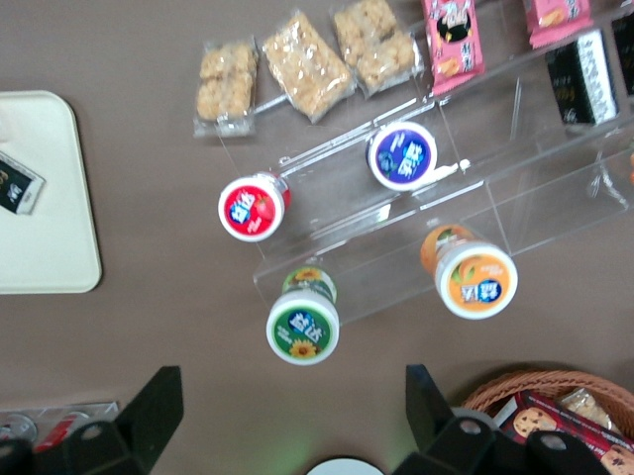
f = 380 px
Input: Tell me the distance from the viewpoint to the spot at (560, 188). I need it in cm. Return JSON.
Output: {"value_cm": 46.6}
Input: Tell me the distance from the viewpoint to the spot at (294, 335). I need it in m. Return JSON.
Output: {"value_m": 0.284}
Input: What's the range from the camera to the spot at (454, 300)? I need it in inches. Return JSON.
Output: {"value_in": 10.7}
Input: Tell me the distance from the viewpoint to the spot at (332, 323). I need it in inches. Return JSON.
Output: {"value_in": 11.1}
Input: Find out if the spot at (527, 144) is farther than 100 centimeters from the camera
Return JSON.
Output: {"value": false}
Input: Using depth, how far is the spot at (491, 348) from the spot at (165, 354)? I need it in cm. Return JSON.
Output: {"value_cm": 46.6}
